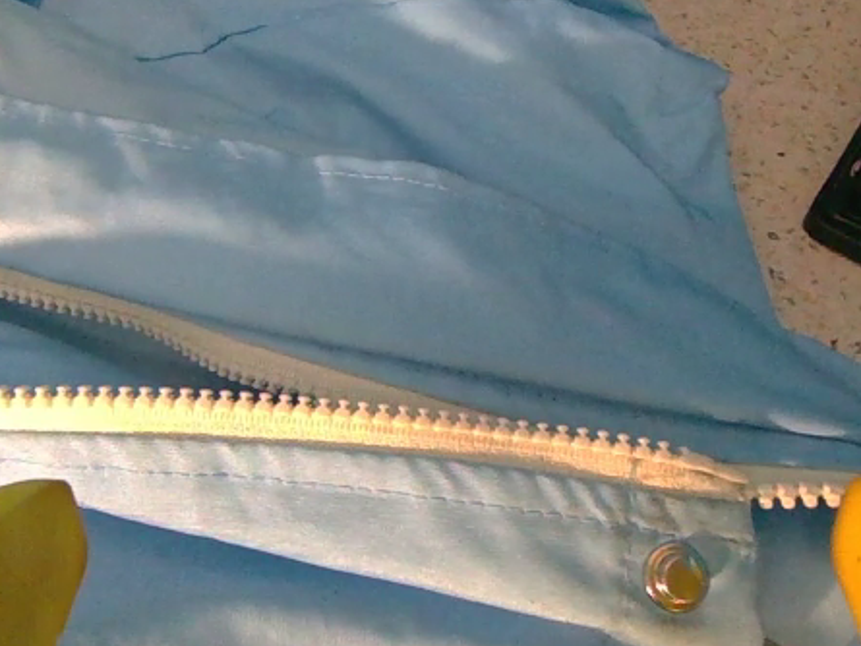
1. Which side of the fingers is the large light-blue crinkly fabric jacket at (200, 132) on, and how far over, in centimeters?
Left by 6.2 centimeters.
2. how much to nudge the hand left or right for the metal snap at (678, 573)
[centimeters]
Right by 3.7 centimeters.
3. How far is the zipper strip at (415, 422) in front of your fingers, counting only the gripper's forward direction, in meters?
0.036 meters.
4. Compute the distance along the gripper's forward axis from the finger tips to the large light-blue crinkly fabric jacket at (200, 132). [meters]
0.109 meters.
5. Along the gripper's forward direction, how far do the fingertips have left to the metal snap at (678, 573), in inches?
0.8 inches.
